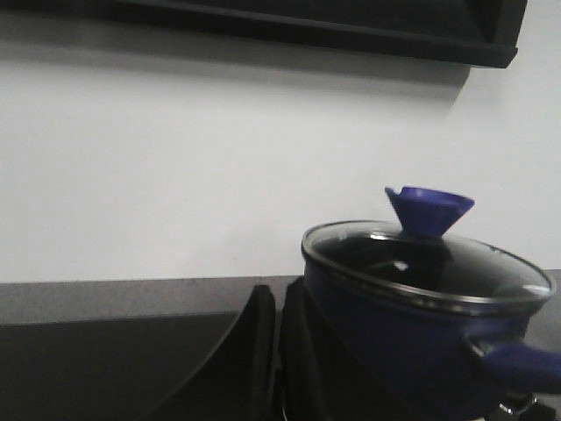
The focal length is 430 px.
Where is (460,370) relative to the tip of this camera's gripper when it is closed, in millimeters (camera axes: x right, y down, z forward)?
(101, 67, 129)

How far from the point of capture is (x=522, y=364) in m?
0.221

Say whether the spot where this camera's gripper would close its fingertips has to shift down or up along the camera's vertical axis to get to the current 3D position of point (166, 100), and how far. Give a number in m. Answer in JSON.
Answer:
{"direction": "up", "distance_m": 0.139}

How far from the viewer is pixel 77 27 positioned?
17.76 inches

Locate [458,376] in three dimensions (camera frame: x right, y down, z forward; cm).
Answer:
(10.0, 10.4, 24.7)

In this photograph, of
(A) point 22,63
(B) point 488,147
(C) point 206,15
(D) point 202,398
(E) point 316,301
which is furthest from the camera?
(B) point 488,147

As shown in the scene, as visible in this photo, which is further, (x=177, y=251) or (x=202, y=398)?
(x=177, y=251)

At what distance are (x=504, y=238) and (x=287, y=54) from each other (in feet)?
1.464

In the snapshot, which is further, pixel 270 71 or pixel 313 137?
pixel 313 137

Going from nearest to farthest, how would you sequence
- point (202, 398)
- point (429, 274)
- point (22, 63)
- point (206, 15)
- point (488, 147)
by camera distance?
1. point (202, 398)
2. point (429, 274)
3. point (206, 15)
4. point (22, 63)
5. point (488, 147)

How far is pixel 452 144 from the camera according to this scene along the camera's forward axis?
61.3 centimetres

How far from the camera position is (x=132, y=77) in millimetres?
479

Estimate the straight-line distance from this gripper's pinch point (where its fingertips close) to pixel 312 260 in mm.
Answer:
185

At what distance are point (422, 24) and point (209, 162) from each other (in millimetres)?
296

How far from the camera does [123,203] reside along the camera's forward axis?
515mm

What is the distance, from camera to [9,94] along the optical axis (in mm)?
452

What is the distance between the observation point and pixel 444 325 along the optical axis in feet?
0.794

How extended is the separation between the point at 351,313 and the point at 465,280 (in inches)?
2.84

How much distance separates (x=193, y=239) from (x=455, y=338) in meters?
0.376

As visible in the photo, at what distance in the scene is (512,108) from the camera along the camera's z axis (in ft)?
2.040

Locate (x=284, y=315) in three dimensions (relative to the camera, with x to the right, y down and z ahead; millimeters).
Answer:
(1, 28, 101)

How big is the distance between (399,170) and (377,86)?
12.1cm

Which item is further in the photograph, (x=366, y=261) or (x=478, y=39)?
(x=478, y=39)

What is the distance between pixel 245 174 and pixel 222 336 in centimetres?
19.6

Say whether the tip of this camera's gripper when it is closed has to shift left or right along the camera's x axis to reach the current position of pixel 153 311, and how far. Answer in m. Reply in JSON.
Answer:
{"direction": "left", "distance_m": 0.143}

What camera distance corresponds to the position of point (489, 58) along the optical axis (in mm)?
518

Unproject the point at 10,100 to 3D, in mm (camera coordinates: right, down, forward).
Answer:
(-281, -96, 454)
